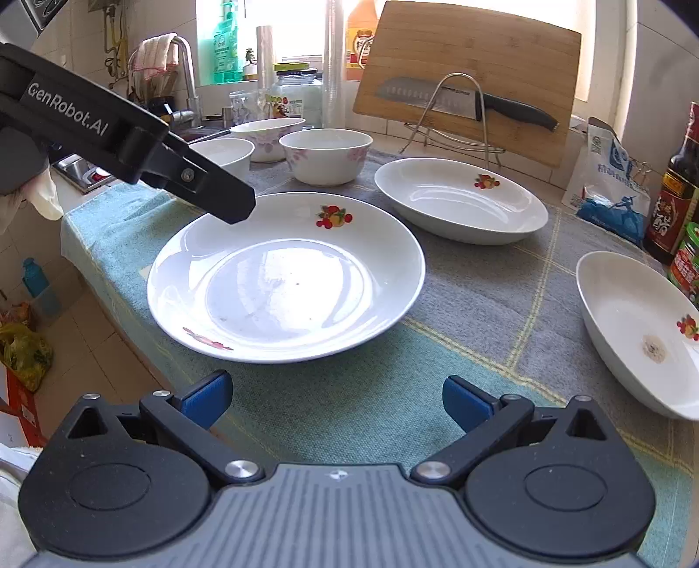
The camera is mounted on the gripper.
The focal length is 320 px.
the point at (104, 67) depth ... 1.019 m
the point at (281, 267) depth estimate ... 0.239 m
range the point at (583, 224) to the point at (104, 67) ... 1.995 m
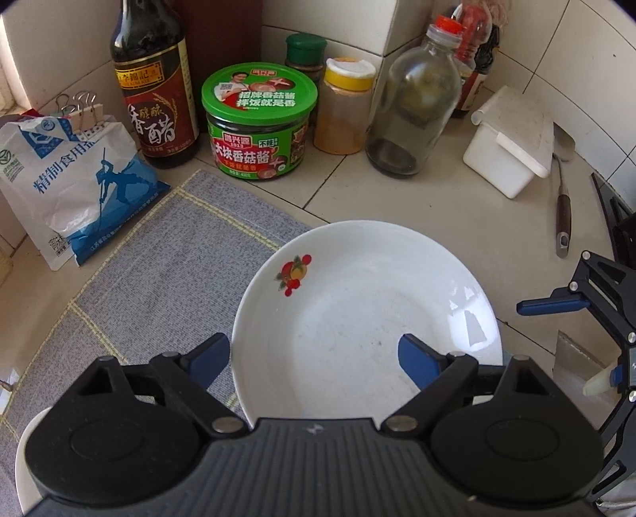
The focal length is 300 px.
the point at (136, 173) depth ... 0.220 m
the point at (388, 165) depth estimate ... 0.286 m
range the point at (462, 216) to the point at (388, 165) ... 0.096 m
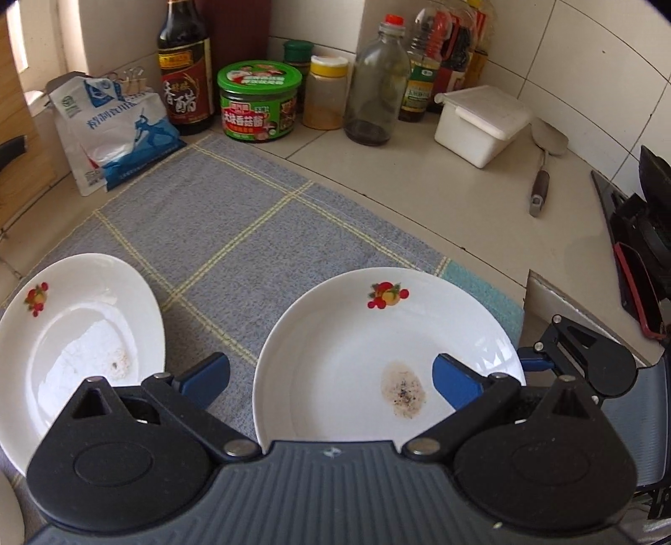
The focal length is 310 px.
the point at (547, 164) depth ... 0.451 m
the point at (446, 330) depth estimate ... 0.224 m
range the point at (514, 143) to the point at (505, 285) ... 0.385 m
